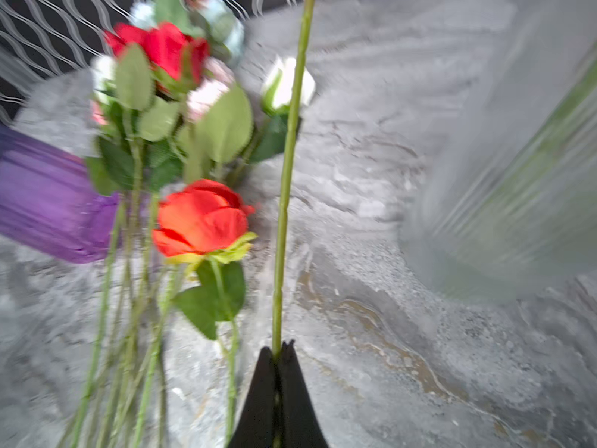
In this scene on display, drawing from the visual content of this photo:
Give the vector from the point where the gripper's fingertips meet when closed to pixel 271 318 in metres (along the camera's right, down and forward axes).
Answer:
(-0.015, 0.028, 0.122)

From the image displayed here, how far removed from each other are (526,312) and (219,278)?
0.718ft

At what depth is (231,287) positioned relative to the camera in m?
0.218

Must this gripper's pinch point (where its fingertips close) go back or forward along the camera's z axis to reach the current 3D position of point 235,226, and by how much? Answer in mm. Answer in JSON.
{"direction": "forward", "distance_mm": 108}

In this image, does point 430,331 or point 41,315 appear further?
point 41,315

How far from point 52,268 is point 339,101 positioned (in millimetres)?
403

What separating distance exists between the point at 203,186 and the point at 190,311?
8.7 centimetres

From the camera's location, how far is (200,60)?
9.66 inches

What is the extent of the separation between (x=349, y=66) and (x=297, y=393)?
0.314 m

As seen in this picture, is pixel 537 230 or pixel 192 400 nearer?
pixel 537 230

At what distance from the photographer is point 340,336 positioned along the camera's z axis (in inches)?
7.87

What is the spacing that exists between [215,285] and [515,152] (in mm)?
197

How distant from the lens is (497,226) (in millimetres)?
117

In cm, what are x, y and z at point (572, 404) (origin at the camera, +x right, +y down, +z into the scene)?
(15.7, 9.7, 16.3)

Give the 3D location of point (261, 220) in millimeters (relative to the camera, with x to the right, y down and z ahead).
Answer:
(-39, -4, 250)

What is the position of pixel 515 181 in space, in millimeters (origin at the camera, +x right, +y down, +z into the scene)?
(78, -15, 98)

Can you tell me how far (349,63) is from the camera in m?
0.293

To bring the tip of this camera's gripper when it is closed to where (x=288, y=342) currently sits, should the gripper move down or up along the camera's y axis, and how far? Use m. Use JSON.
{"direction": "down", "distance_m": 0.042}

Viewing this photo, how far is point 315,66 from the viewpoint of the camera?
0.304 m

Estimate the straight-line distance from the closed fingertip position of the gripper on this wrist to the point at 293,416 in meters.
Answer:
0.033

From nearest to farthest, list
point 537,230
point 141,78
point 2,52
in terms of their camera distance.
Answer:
point 537,230
point 141,78
point 2,52

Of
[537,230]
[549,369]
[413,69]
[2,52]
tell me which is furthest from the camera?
[2,52]

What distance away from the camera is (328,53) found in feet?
1.003

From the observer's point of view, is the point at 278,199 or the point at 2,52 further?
the point at 2,52

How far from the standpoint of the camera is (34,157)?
19.3cm

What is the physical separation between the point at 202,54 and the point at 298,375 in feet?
0.940

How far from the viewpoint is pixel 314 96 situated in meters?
0.288
